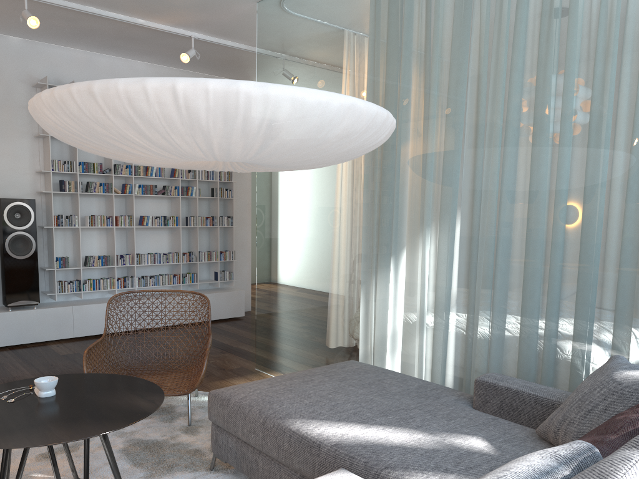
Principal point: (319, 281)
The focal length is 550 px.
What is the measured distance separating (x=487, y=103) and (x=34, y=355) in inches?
162

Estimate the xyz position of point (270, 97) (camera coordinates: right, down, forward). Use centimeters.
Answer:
(-15, -56, 168)

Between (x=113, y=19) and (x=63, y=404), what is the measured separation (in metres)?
3.43

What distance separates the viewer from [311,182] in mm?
3732

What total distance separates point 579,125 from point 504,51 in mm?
536

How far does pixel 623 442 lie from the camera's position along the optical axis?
48.0 inches

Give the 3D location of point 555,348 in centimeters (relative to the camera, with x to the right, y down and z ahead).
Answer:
(107, 31, 250)

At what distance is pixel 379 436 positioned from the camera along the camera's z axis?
2.04m

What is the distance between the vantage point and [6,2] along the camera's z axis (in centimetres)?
418

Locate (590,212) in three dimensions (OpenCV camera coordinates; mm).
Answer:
(1149, -288, 2338)

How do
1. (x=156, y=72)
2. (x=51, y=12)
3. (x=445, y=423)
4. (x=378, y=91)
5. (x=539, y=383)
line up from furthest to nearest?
(x=156, y=72) > (x=51, y=12) > (x=378, y=91) > (x=539, y=383) > (x=445, y=423)

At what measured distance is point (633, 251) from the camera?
2.22m

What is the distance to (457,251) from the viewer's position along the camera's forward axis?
2.87 metres

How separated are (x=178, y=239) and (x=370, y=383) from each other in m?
3.97

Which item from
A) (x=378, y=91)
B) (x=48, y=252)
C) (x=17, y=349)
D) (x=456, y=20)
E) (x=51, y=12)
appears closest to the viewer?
(x=456, y=20)

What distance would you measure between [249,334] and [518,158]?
367 centimetres

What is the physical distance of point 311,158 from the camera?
2149mm

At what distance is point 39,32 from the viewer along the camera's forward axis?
4.86m

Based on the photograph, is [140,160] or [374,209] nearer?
[140,160]

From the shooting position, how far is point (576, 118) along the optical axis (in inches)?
92.9

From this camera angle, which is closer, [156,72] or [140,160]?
[140,160]

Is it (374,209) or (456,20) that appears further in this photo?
(374,209)

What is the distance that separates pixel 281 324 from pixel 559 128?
2.37 m
